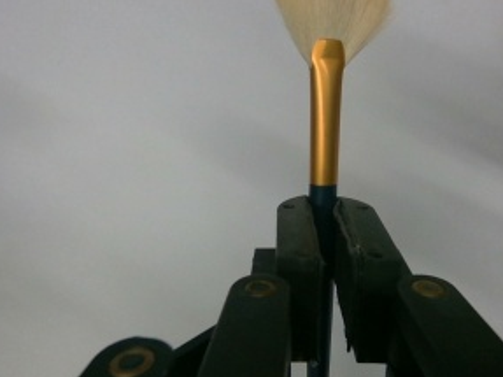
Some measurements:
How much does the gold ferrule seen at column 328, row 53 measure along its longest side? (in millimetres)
approx. 30 millimetres
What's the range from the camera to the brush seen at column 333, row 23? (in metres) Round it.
approx. 0.08 metres
